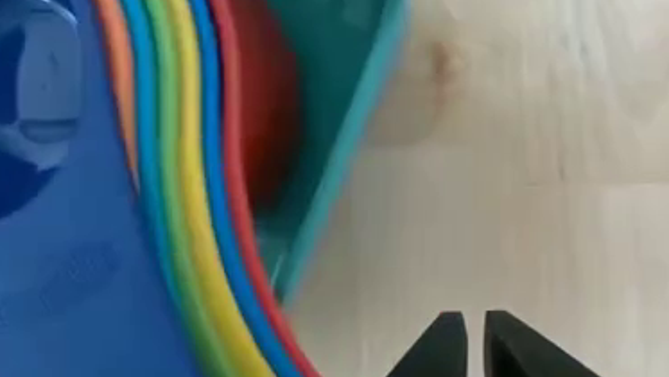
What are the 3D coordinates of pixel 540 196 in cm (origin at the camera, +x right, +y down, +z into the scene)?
(5.3, 0.2, 14.5)

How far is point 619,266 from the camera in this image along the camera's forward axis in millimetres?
140

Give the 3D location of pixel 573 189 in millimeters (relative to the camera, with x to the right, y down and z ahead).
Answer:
(61, 0, 142)

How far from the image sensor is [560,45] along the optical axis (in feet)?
0.460

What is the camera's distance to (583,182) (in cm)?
14.1

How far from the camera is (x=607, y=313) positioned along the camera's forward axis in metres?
0.142

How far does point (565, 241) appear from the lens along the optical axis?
14.4cm

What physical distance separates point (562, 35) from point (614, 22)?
12mm

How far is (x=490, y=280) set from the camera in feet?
0.496

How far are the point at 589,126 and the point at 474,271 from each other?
0.048 meters

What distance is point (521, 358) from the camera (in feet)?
0.257

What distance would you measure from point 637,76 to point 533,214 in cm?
4.2

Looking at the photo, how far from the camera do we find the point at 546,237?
0.146m

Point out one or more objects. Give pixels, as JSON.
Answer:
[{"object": "flat handles", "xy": [225, 356]}]

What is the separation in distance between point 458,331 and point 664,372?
0.085m
